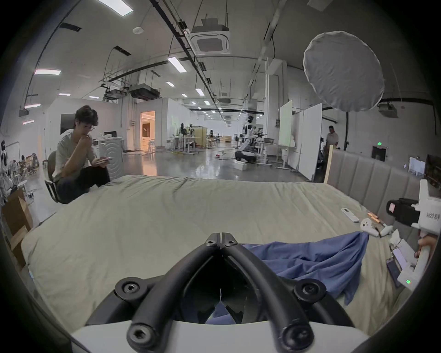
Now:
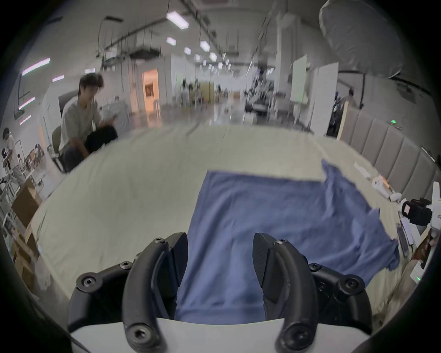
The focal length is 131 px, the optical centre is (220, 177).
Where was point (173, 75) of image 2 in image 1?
[169, 119]
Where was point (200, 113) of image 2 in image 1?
[193, 157]
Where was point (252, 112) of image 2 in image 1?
[242, 159]
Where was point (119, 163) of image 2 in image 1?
[107, 214]
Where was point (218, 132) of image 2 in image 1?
[205, 189]
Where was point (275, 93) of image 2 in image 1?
[264, 139]
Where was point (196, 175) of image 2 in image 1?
[180, 241]
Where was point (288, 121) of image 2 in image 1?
[277, 164]
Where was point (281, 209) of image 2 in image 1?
hidden
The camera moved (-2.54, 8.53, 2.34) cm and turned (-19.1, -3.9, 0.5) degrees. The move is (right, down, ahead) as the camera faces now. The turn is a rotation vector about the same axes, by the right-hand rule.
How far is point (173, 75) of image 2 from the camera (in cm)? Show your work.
Same point in image 1: (169, 119)
Lens distortion: too large to triangulate
Depth by eye ≈ 508.3 cm
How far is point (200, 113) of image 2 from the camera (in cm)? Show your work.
Same point in image 1: (193, 157)
Lens distortion: too large to triangulate
Depth by eye ≈ 423.9 cm
